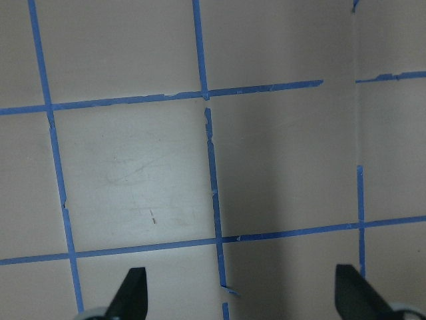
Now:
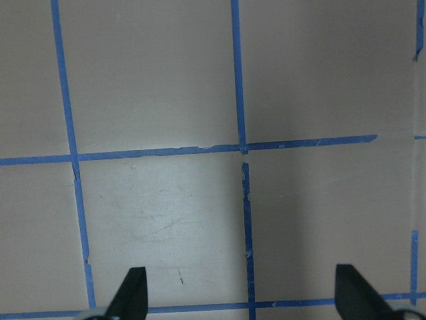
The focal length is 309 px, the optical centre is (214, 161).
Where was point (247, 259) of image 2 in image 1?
[212, 197]
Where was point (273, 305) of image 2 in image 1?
[238, 239]
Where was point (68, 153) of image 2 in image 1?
[43, 103]
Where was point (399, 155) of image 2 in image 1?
[343, 97]
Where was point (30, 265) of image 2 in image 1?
[10, 211]
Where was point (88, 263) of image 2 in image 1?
[65, 208]
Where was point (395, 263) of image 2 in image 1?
[344, 195]
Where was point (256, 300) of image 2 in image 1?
[222, 235]
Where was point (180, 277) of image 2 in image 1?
[152, 217]
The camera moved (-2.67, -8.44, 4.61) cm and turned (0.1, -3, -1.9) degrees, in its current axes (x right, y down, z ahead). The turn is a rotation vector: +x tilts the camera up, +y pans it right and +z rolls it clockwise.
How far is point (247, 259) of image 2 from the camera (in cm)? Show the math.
Match in image 1: (212, 197)
Lens distortion: small
Corrected for the turn = (212, 197) rotated by (-0.1, 3, 1.9) degrees = (227, 198)
Shift in y = 198 - 259 = -61 px
Pixels from centre = 198 - 161 = 37 px
Depth = (focal length * move down - pixels from centre * move ahead) / shift = (309 * (-8.44) - 37 * 4.61) / (-61) = (-2607.96 - 170.57) / (-61) = -2778.53 / (-61) = 45.5 cm
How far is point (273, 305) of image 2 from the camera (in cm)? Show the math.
Match in image 1: (238, 239)
Lens distortion: small
Corrected for the turn = (238, 239) rotated by (-0.1, 3, 1.9) degrees = (252, 241)
Shift in y = 241 - 305 = -64 px
Pixels from centre = 241 - 161 = 80 px
Depth = (focal length * move down - pixels from centre * move ahead) / shift = (309 * (-8.44) - 80 * 4.61) / (-64) = (-2607.96 - 368.8) / (-64) = -2976.76 / (-64) = 46.5 cm
